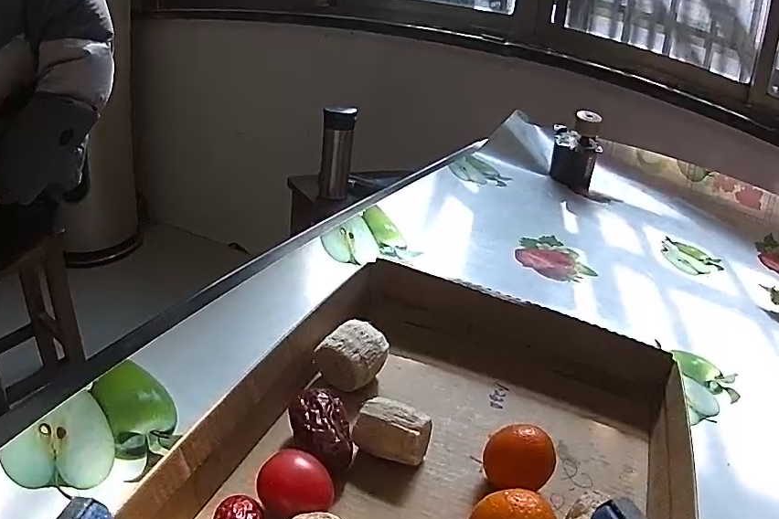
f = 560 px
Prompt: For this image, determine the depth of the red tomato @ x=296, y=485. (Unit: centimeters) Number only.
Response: 21.4

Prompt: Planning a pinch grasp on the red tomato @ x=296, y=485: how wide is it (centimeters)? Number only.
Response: 3.0

